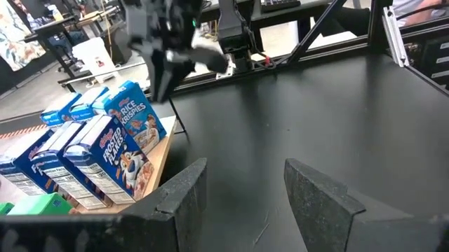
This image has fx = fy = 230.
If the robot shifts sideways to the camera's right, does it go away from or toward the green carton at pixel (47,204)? Away from.
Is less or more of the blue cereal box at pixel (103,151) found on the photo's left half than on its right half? More.
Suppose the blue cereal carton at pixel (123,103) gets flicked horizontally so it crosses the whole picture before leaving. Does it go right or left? Right.
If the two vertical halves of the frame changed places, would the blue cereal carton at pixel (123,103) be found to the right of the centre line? Yes.
